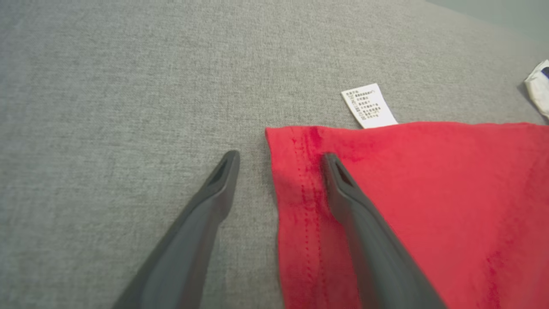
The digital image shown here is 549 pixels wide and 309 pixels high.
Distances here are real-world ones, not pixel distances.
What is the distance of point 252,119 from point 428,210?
104 millimetres

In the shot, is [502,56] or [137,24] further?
[502,56]

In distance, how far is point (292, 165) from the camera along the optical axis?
0.103m

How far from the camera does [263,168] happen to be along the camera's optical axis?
0.337ft

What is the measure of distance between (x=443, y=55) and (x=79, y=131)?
26.2cm

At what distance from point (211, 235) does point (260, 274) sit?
0.099ft

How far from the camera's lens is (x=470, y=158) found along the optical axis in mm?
127

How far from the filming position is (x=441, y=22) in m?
0.209

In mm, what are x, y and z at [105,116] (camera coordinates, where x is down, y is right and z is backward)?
(-15, -81, -98)

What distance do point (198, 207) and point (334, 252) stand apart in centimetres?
6.2

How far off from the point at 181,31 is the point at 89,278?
0.132 m

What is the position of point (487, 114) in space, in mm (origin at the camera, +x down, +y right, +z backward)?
(-26, 165, -155)

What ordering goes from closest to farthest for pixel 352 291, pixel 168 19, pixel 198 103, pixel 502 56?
pixel 352 291
pixel 198 103
pixel 168 19
pixel 502 56

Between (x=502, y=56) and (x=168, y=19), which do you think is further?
(x=502, y=56)

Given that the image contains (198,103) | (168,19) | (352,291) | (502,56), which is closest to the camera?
(352,291)

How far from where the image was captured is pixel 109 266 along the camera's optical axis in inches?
3.02

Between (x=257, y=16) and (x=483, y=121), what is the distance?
18.4 cm

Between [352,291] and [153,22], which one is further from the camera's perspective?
[153,22]

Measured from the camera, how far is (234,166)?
0.307 feet

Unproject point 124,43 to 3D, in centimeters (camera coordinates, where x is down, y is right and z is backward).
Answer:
(-5.9, -8.5, -11.6)

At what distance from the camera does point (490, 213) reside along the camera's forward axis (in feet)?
0.381

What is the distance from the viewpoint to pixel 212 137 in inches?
4.07

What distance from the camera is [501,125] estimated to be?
0.483ft
